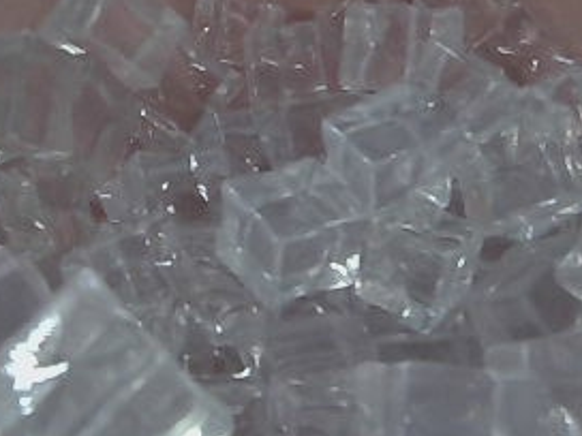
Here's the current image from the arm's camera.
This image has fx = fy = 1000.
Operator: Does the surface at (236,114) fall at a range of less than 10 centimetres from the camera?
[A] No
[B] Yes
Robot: [A] No
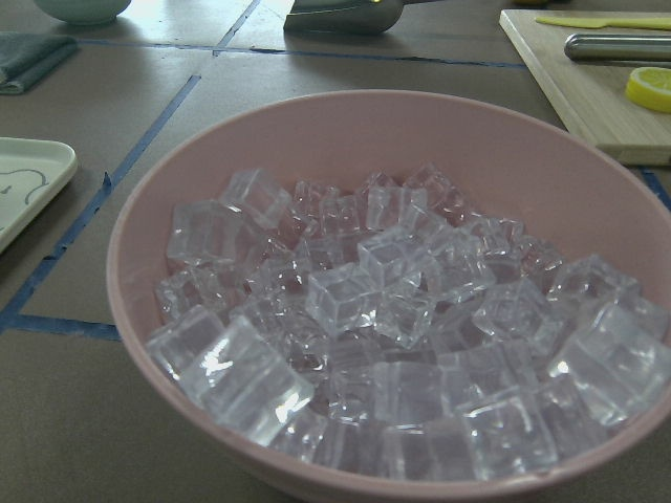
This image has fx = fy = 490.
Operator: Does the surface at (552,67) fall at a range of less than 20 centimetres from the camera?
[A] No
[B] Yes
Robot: [A] No
